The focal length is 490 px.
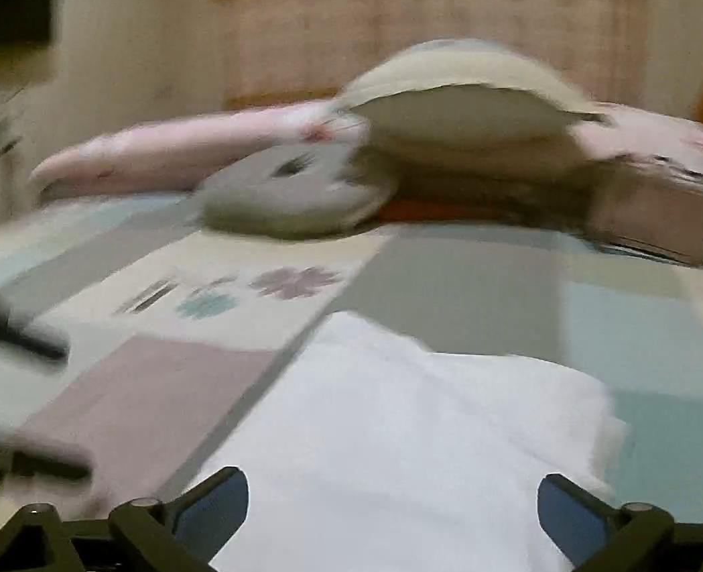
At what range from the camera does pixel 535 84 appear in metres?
0.69

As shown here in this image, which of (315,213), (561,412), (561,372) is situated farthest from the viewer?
(315,213)

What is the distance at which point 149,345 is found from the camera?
1.511 ft

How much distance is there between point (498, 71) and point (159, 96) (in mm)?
2411

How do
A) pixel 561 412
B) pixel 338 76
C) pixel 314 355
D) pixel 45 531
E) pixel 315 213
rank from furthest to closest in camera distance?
1. pixel 338 76
2. pixel 315 213
3. pixel 314 355
4. pixel 561 412
5. pixel 45 531

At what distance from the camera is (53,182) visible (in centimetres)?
137.3

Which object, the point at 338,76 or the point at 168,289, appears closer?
the point at 168,289

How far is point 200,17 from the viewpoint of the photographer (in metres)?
2.67

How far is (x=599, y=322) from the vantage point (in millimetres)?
455

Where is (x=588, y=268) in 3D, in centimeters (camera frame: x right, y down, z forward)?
(30.4, -3.0, 59.8)

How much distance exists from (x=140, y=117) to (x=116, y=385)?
250.4 centimetres

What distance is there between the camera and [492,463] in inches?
10.17

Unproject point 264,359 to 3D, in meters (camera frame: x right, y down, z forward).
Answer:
(-0.075, 0.062, 0.422)

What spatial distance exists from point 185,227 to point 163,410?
1.893 feet

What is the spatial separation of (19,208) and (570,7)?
8.779 ft

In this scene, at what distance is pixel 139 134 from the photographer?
1.21 m

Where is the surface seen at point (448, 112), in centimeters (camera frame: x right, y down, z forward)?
(14.9, -28.1, 75.8)

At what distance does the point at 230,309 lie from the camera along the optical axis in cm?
53.2

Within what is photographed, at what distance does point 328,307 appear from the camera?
51.7 centimetres

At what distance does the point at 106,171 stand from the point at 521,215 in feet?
3.57

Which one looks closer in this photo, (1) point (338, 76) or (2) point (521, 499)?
(2) point (521, 499)

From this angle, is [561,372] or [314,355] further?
[314,355]

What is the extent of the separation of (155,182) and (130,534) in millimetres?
1262
